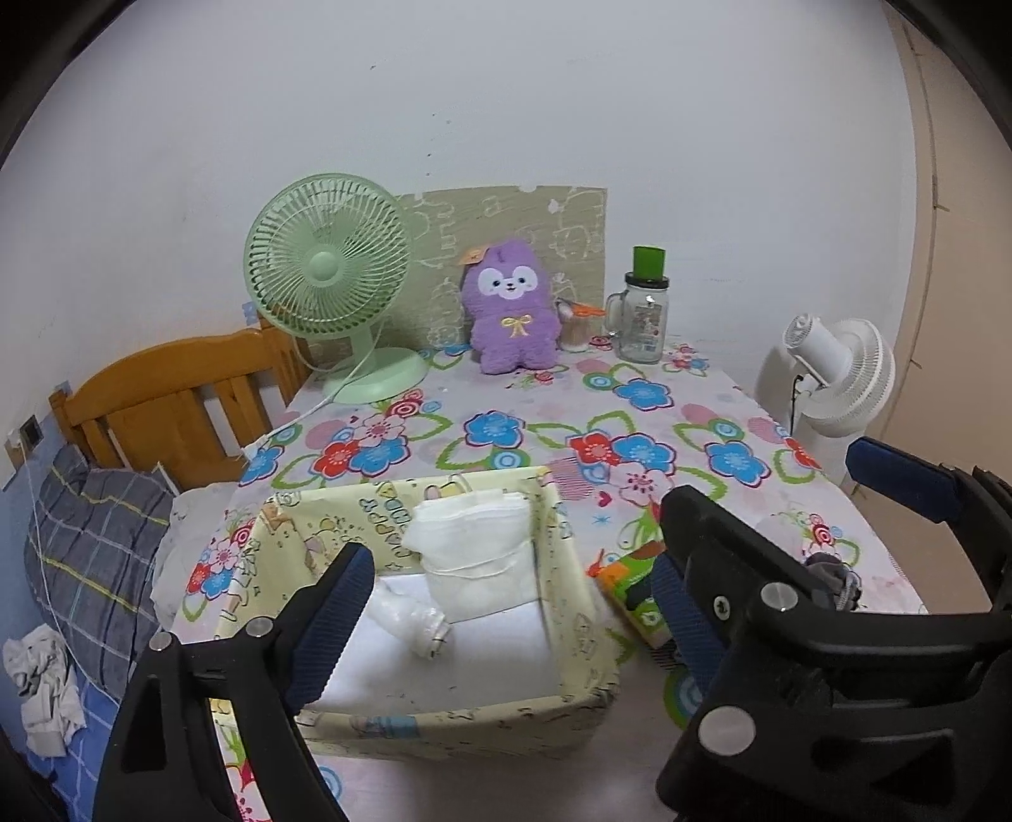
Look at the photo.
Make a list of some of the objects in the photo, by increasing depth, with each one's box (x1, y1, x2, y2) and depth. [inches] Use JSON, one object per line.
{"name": "white tissue pack", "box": [404, 489, 538, 623], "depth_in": 9.0}
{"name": "white plastic roll", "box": [364, 577, 450, 659], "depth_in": 9.0}
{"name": "beige patterned board", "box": [216, 467, 618, 758], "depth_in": 9.5}
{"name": "green snack package", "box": [589, 541, 672, 649], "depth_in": 9.9}
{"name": "green electric fan", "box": [244, 173, 427, 405], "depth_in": 14.7}
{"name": "purple plush toy", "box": [462, 239, 561, 374], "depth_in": 21.9}
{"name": "glass mason jar", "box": [605, 273, 669, 364], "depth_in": 22.5}
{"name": "white plastic roll", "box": [783, 314, 852, 385], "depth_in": 23.2}
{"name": "beige patterned board", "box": [381, 185, 607, 349], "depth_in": 23.6}

